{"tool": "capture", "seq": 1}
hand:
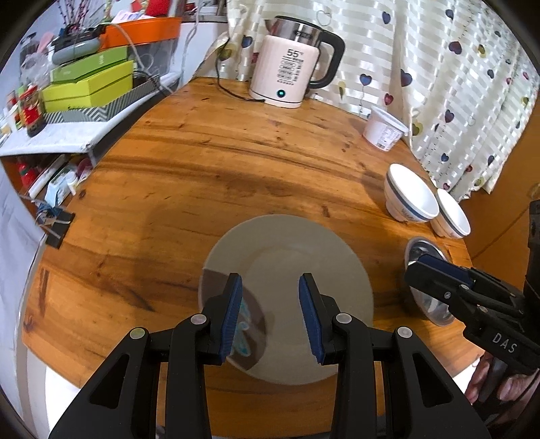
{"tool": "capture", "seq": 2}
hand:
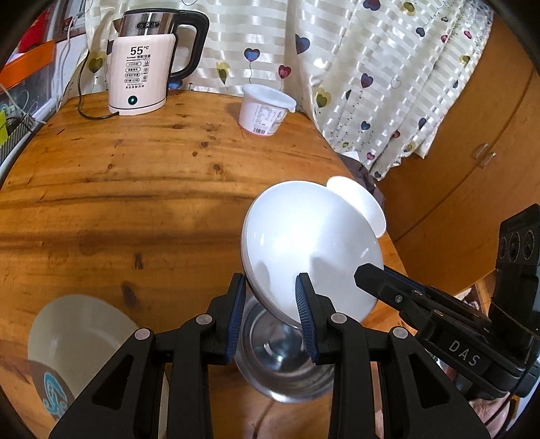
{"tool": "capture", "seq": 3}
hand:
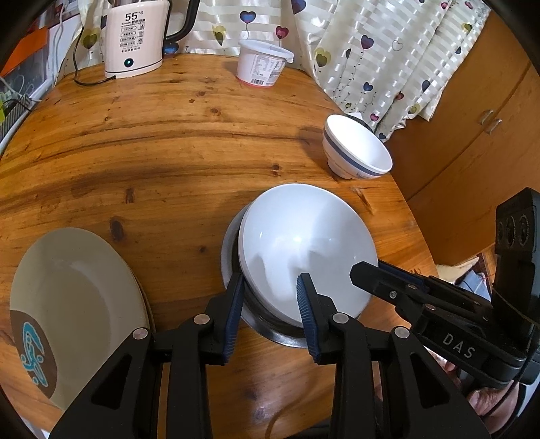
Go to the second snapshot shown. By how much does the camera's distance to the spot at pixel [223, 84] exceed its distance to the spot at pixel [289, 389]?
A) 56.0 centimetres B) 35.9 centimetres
B
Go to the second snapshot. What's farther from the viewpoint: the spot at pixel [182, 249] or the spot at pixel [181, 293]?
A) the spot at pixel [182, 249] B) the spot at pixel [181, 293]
A
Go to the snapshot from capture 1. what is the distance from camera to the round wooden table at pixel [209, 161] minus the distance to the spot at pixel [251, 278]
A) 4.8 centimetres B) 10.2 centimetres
B
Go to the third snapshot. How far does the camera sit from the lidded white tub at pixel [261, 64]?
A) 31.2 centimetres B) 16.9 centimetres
A
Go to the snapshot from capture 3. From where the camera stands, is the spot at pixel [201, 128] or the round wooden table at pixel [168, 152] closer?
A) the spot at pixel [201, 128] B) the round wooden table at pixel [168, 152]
B
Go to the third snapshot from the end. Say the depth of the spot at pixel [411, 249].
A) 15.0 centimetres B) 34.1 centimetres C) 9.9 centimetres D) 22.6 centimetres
D
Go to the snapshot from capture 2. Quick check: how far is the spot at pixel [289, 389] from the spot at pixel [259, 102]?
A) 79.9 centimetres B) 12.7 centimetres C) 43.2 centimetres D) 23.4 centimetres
C
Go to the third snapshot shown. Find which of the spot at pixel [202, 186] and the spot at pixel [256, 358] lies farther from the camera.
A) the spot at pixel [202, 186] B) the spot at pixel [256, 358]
A
